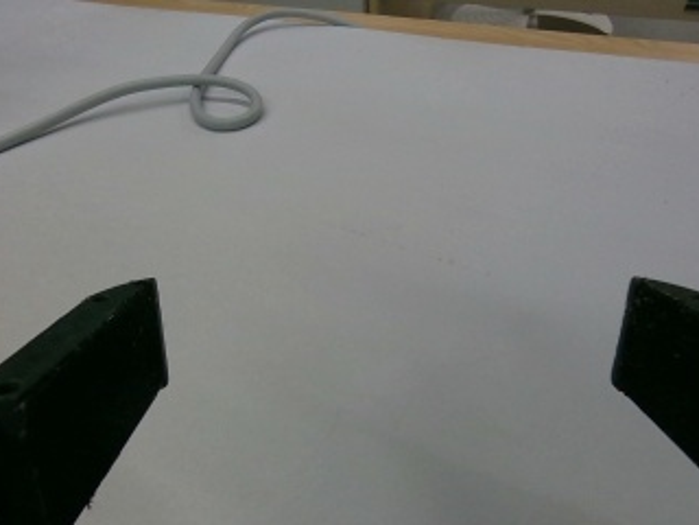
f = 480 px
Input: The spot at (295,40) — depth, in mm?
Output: Around 378 mm.
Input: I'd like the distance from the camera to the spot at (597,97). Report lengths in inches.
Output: Around 11.2 in.
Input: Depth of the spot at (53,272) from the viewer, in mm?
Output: Around 204 mm.
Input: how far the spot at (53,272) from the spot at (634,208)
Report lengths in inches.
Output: Around 10.1 in.
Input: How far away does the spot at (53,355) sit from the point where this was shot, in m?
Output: Around 0.065 m.
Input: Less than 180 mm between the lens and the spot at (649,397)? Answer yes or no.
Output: Yes.
